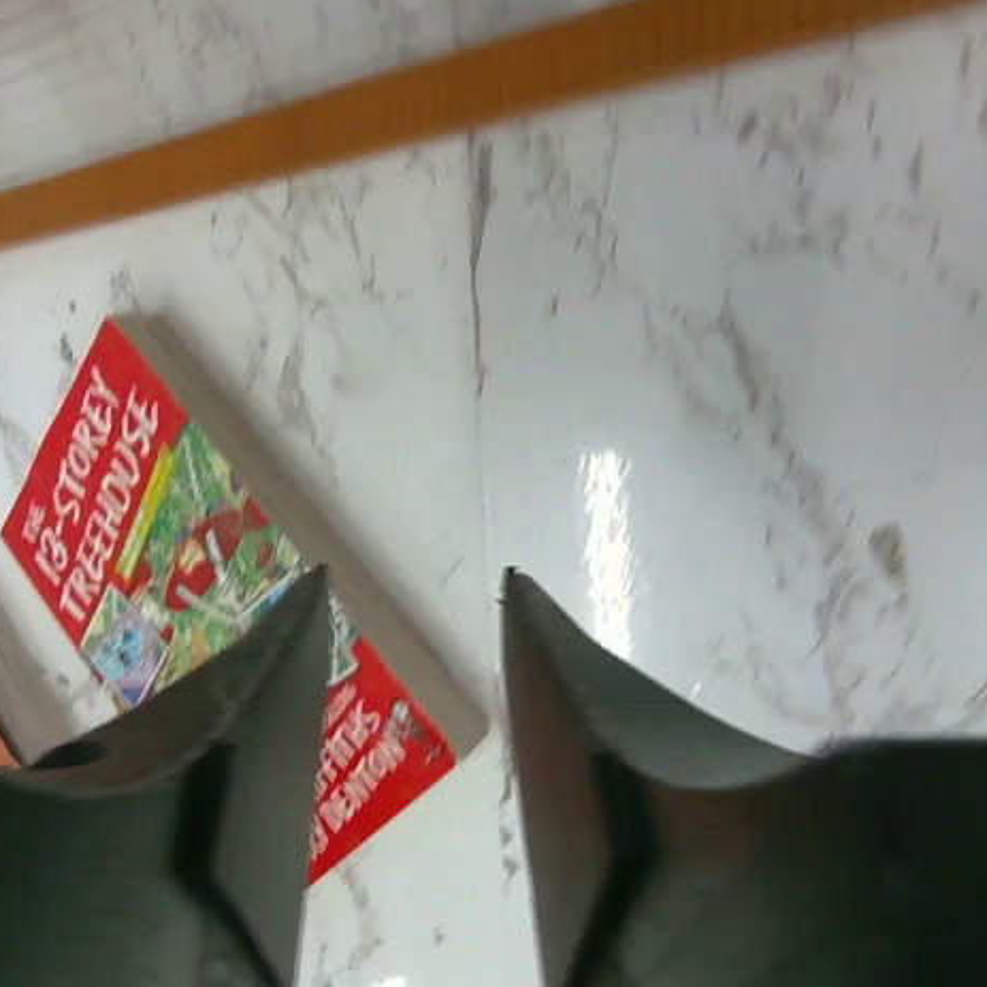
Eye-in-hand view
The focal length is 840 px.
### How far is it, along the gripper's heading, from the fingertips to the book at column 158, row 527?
The book at column 158, row 527 is 104 millimeters ahead.

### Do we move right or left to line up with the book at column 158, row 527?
Left, judging by the image.

